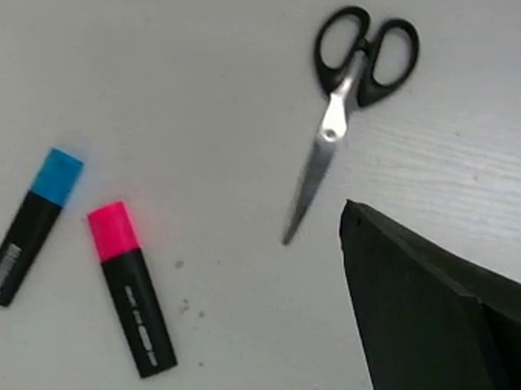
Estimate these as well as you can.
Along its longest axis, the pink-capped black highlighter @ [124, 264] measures 10.3 centimeters.
